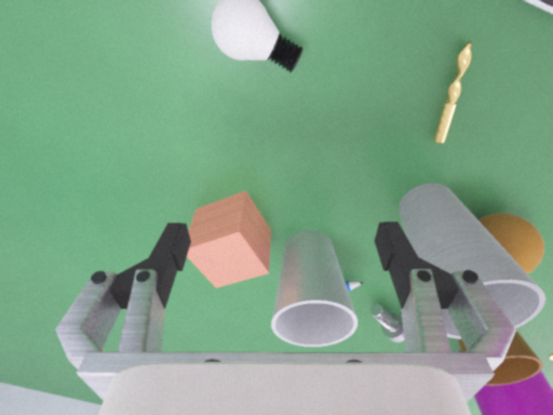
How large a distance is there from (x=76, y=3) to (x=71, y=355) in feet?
0.68

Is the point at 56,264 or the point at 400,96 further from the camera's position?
the point at 56,264

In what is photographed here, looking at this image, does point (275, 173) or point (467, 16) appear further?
point (275, 173)

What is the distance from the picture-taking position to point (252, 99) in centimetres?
22.7

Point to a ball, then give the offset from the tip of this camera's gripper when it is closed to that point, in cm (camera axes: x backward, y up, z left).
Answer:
[516,238], offset (-11.8, -1.4, -18.9)

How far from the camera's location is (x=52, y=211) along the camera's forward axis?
0.981 ft

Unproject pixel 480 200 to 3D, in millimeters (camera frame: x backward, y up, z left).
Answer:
(-280, 6, -182)

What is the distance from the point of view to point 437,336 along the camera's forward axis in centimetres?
8.6

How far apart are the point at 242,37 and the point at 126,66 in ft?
0.31

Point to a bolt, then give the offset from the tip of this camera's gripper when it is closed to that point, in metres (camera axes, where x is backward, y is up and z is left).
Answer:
[389,322], offset (-0.238, -0.125, -0.131)

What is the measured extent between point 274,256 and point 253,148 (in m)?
0.13

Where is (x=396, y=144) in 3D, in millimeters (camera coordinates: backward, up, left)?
(-247, 50, -95)

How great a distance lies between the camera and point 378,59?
8.19 inches

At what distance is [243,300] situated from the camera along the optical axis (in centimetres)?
38.5

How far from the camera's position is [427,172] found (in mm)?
262

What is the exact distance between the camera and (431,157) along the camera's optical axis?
0.25 meters

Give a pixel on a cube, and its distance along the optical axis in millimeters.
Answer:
(230, 240), 244 millimeters

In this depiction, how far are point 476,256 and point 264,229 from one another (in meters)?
0.17

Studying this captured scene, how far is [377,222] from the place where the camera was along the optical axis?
29.9 centimetres

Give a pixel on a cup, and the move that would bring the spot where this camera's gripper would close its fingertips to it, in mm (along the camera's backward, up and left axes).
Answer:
(308, 284), offset (-116, -51, -23)

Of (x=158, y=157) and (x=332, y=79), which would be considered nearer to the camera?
(x=332, y=79)

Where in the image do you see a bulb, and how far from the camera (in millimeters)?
(252, 34), 171 millimeters
